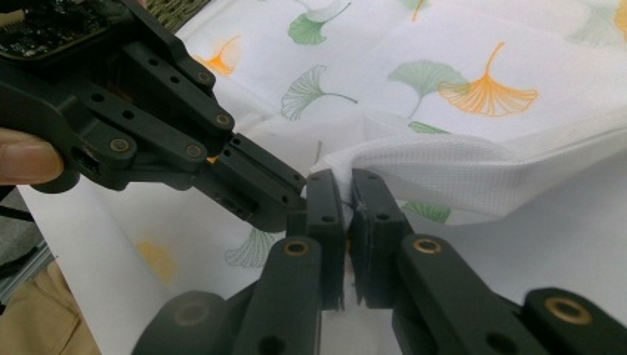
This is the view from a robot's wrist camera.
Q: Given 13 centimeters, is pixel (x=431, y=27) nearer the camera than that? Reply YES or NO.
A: NO
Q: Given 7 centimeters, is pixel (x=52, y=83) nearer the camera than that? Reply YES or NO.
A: NO
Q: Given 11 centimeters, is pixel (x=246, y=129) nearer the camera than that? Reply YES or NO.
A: NO
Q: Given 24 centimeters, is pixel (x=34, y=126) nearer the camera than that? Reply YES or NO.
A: YES
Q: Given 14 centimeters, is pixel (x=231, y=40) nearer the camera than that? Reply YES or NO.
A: NO
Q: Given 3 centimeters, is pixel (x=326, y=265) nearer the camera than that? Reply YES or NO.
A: NO
